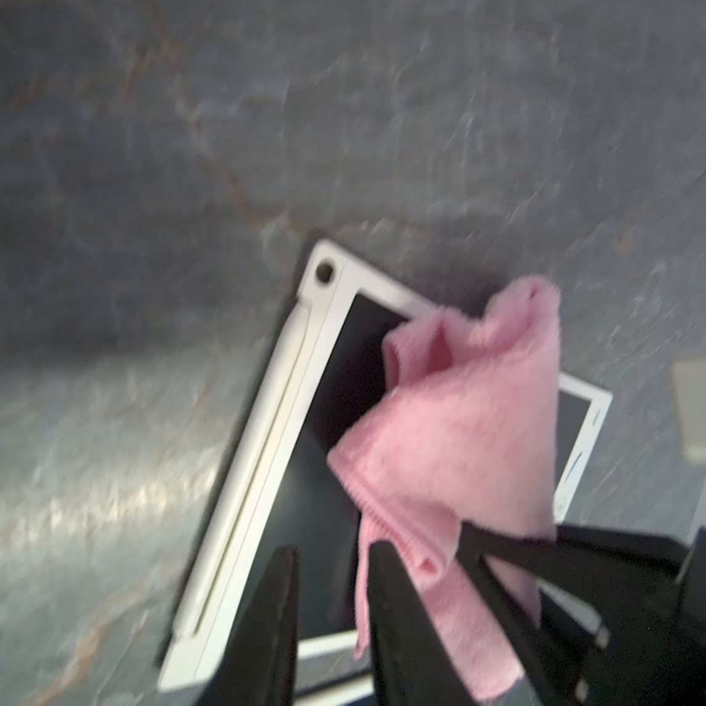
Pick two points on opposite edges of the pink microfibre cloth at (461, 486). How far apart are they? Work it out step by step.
Real size ≈ 8.0 cm
Edges: (341, 483), (553, 489)
Apparent size = √((553 − 341)² + (489 − 483)²) = 212 px
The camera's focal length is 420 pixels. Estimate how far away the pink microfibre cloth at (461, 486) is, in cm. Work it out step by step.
Distance = focal length × real size ÷ apparent size = 420 × 8.0 ÷ 212 = 15.8 cm
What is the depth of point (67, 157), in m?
0.102
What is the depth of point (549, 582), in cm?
14.7
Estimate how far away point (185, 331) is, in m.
0.127
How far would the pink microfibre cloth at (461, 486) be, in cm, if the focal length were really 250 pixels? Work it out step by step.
Distance = focal length × real size ÷ apparent size = 250 × 8.0 ÷ 212 = 9.4 cm
